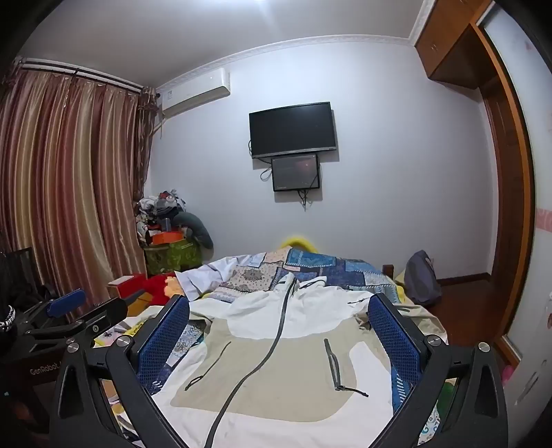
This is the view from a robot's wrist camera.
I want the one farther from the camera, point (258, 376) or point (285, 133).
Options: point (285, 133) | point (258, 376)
point (285, 133)

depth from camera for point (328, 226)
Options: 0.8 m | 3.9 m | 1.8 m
1.8 m

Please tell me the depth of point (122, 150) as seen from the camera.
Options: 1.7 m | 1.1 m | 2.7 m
1.7 m

